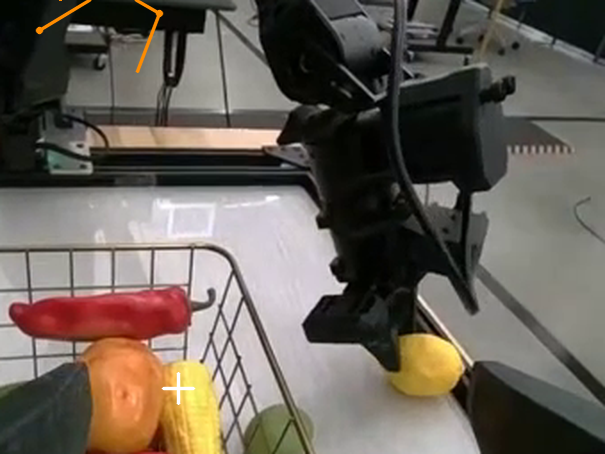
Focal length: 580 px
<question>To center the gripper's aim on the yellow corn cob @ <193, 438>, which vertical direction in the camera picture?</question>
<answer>down</answer>
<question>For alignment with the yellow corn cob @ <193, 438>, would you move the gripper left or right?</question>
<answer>left</answer>
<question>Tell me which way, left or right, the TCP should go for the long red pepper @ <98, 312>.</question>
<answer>left</answer>
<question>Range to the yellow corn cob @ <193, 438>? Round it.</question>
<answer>37cm</answer>
